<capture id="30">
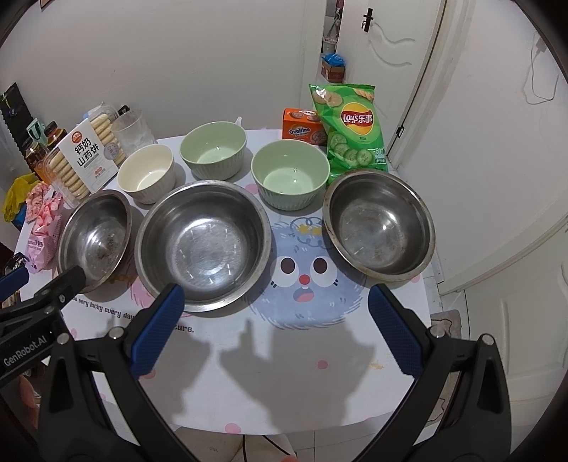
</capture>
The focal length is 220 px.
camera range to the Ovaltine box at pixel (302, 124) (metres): 0.386
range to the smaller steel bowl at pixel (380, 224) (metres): 0.335
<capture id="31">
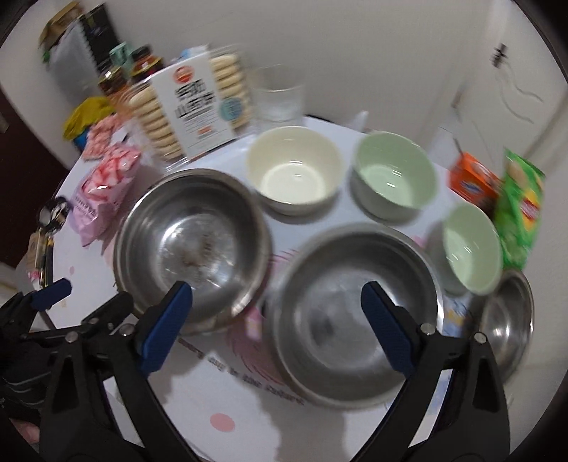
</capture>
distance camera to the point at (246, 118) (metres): 0.327
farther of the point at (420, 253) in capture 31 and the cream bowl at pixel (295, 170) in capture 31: cream bowl at pixel (295, 170) in capture 31
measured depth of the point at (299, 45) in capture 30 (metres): 0.679
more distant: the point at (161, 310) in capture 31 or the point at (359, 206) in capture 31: point at (359, 206) in capture 31
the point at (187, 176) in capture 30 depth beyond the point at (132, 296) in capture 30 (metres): 0.117
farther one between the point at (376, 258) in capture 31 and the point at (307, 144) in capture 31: point at (307, 144) in capture 31
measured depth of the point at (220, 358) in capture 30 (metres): 0.234
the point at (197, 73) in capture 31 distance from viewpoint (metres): 0.229
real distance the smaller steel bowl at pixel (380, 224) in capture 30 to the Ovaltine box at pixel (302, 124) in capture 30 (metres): 0.232
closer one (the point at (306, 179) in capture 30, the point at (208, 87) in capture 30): point at (306, 179) in capture 30
